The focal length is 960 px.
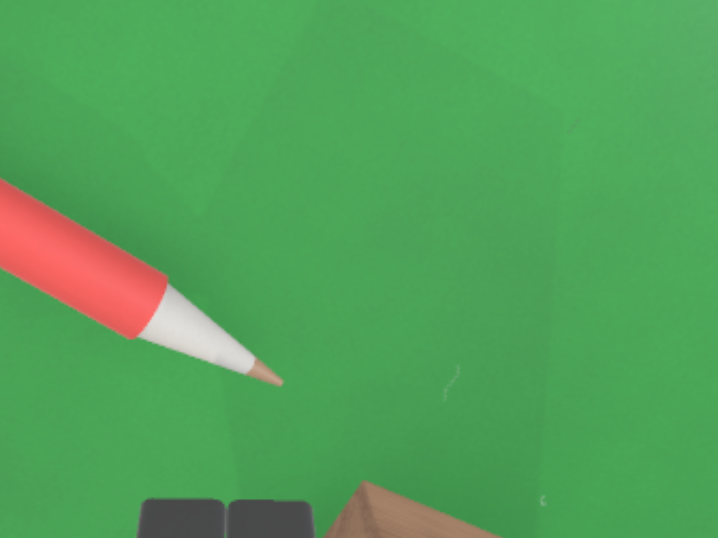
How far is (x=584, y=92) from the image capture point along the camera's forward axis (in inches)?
5.49

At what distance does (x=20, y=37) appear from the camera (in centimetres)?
12.1

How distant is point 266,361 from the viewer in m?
0.149

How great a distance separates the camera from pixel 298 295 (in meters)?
0.145

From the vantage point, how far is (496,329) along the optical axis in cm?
15.4

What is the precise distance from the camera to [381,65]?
13.2 cm

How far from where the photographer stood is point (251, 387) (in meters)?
0.151
